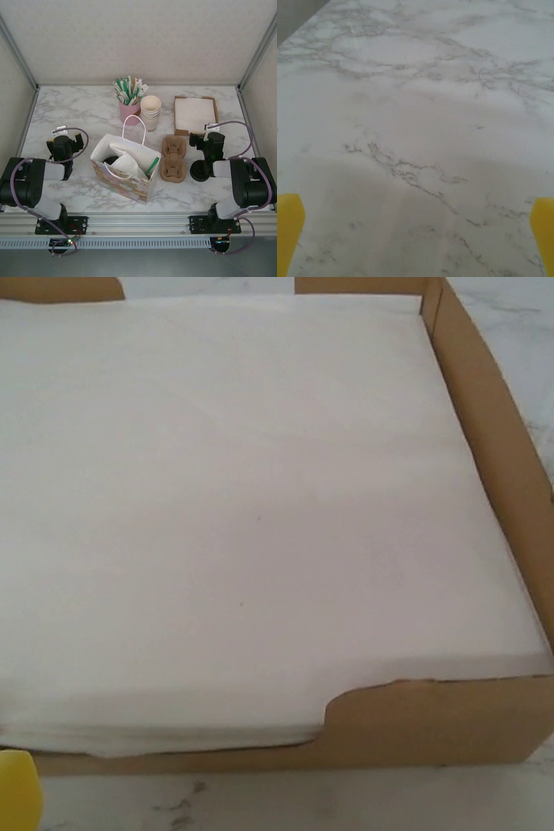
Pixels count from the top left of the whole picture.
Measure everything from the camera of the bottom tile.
**Q: lateral offset of the napkin tray located at (485, 714) from the end effector's fingertips. [centimetres] Round it.**
Right: 4 cm

**What forward distance along the gripper's pointing direction separates the fingertips from the napkin tray located at (485, 714) in centimetres? Round it.**
About 3 cm

